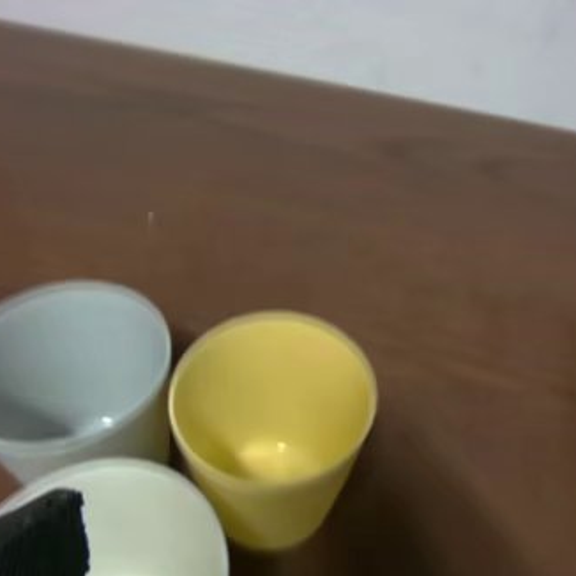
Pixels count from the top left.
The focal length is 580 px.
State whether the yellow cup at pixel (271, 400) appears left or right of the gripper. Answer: My answer: left.
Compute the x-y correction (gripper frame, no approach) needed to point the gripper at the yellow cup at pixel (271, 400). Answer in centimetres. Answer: You'd move 3.8 centimetres left and 8.2 centimetres down.
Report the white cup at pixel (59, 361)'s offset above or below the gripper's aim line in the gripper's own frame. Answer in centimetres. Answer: You'd move 5.6 centimetres down.
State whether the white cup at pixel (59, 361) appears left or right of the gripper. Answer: My answer: left.
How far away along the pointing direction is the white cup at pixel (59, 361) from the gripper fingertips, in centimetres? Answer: 15.3 centimetres from the fingertips.
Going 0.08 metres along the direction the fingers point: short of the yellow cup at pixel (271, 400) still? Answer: Yes.
